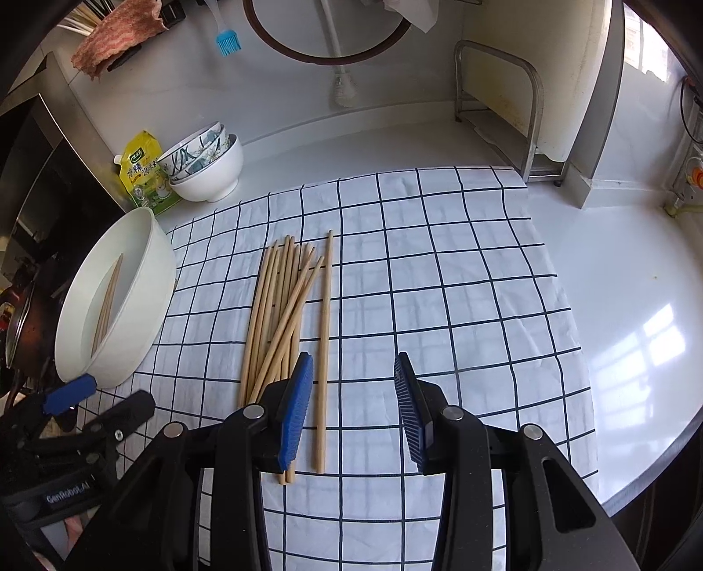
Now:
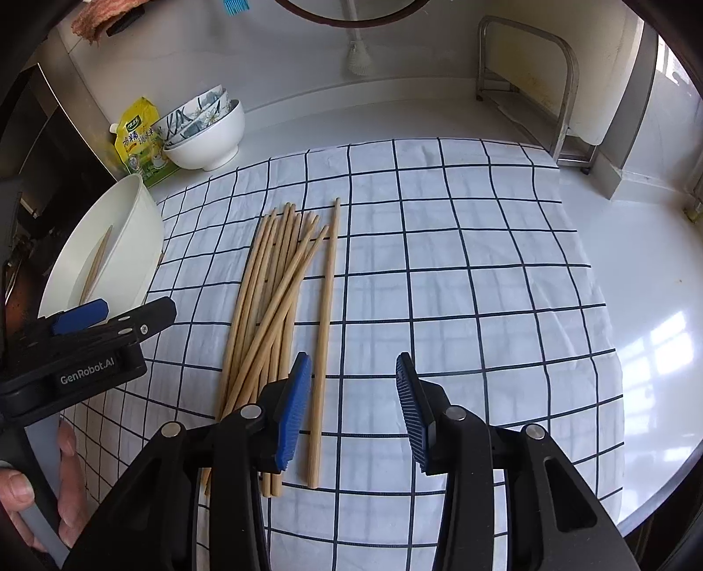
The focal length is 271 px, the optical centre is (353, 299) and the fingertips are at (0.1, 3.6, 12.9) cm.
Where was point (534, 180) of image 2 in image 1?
[504, 201]
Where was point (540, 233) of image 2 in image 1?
[508, 249]
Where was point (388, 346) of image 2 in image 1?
[376, 355]
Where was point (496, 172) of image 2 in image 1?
[468, 197]
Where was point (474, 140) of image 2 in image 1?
[449, 168]
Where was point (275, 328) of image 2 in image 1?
[284, 345]
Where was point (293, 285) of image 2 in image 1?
[297, 307]
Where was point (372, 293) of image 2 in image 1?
[362, 312]
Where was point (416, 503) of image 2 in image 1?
[406, 482]
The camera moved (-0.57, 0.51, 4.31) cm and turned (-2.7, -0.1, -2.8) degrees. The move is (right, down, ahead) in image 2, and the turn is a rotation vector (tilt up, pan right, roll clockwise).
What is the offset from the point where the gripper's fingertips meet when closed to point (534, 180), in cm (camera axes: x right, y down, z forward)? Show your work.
Same point in image 1: (504, 201)
Lens distortion: too large to triangulate
Depth by eye ≈ 20.9 cm
Right of the camera ≈ 18.3 cm
Down from the camera ≈ -12.1 cm
Offset = (right, down, depth) - fingertips = (18.3, -12.1, 20.9) - (0.1, 3.6, 12.9) = (18.2, -15.7, 8.0) cm
Would the fingertips close on that exact spot? no
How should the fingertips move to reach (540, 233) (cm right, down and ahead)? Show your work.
Same point in image 1: (508, 249)
Lens distortion: too large to triangulate
Depth by eye ≈ 19.5 cm
Right of the camera ≈ 16.8 cm
Down from the camera ≈ -6.0 cm
Offset = (right, down, depth) - fingertips = (16.8, -6.0, 19.5) - (0.1, 3.6, 12.9) = (16.7, -9.6, 6.6) cm
Would the fingertips close on that exact spot? no
